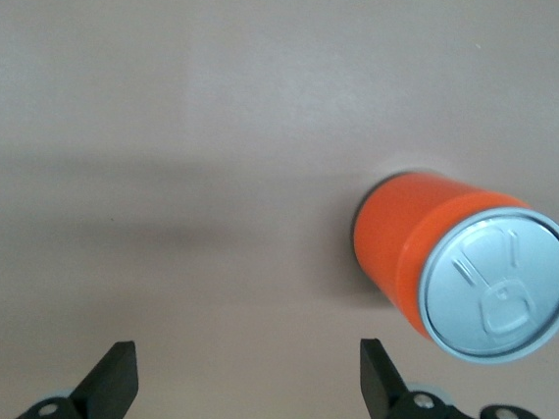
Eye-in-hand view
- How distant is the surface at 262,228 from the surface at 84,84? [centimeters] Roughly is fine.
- They're about 30 centimeters apart.
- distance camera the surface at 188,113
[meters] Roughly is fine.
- Its depth is about 0.50 meters.
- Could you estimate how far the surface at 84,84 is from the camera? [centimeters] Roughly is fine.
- 48 centimeters from the camera.
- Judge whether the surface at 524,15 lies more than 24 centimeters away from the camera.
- yes
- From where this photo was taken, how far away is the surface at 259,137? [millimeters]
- It's 517 millimeters away.
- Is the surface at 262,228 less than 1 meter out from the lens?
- yes
